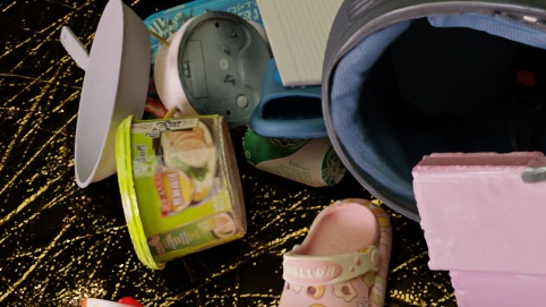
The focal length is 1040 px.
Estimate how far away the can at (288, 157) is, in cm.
100.3
